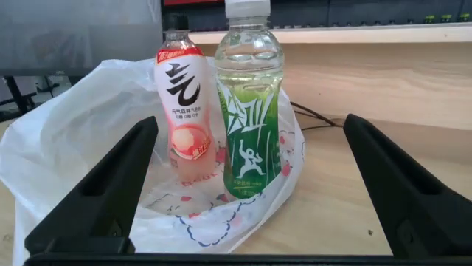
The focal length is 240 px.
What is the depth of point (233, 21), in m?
0.214
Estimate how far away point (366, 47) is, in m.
0.448
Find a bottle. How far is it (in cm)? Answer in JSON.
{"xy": [249, 54], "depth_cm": 20.9}
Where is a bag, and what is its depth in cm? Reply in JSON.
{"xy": [57, 140], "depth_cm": 25.4}
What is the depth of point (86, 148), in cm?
30.9
